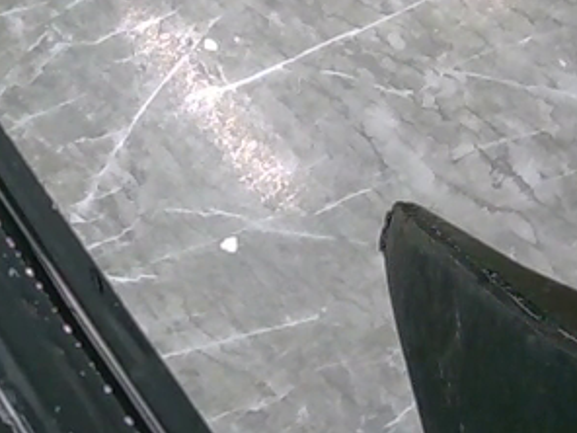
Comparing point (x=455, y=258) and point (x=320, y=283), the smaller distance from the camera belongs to point (x=455, y=258).
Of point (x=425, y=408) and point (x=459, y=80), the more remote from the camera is point (x=459, y=80).
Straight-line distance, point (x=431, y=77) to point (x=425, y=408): ten inches.
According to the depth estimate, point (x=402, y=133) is fifteen inches from the camera.
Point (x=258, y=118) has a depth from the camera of sixteen inches.
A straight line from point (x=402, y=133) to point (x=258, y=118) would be three inches long.
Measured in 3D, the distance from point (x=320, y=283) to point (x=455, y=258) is eleven inches.
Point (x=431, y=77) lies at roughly fifteen inches from the camera.
